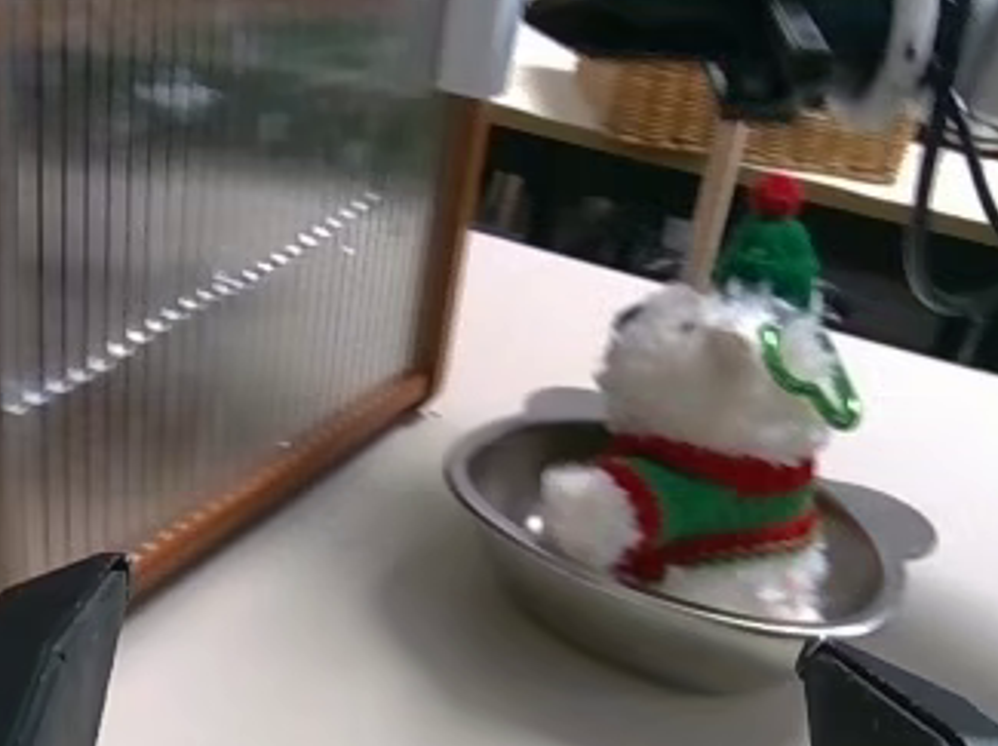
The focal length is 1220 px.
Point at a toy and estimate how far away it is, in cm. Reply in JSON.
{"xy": [723, 388], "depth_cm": 36.1}
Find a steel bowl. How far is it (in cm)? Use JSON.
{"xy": [689, 646], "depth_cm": 35.6}
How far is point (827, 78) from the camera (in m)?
0.387
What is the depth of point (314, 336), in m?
0.416
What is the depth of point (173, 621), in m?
0.367
